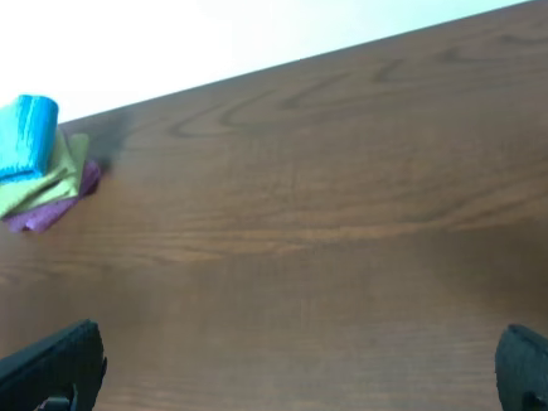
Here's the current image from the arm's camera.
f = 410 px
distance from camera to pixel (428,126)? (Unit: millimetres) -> 473 mm
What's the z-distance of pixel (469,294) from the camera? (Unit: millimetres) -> 348 mm
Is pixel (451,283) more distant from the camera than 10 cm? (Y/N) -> Y
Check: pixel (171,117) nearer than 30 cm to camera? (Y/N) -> N
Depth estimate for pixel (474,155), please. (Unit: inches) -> 16.8 in
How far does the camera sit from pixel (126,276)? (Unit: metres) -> 0.516 m
